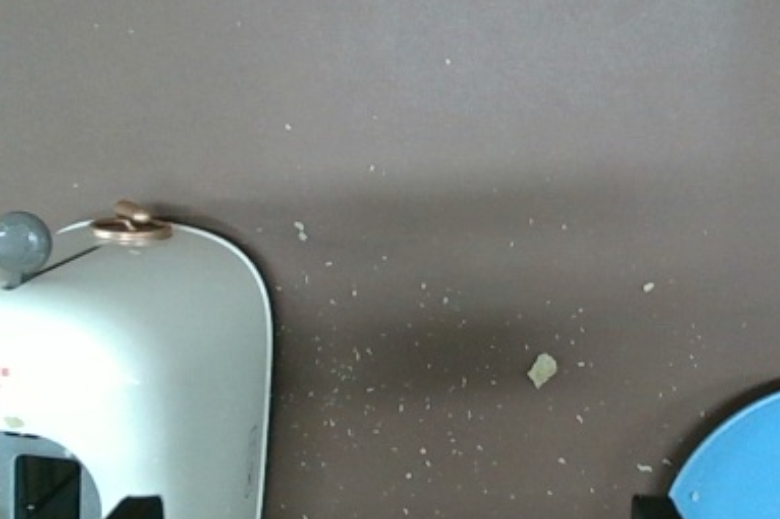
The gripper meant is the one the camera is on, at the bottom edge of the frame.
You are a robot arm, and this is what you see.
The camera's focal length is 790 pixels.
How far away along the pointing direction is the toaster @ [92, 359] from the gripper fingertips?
0.122 m
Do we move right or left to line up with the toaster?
left
